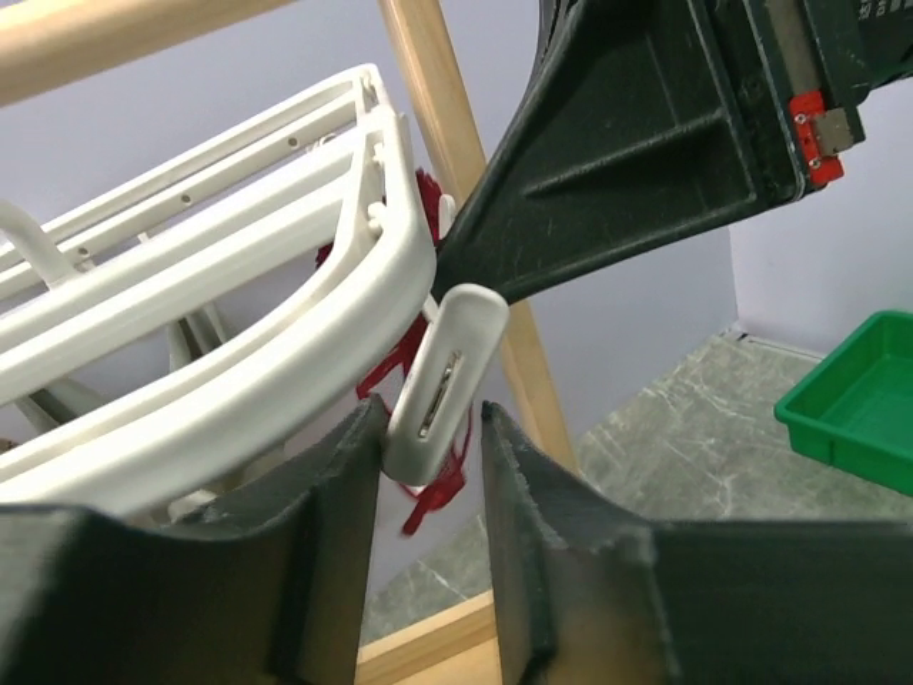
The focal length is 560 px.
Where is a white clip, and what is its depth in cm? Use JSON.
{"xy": [467, 324], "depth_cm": 13.1}
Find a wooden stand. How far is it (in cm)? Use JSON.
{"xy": [54, 42], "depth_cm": 20.1}
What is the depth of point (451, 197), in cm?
25.1
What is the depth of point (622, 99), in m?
0.136
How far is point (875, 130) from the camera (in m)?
0.624
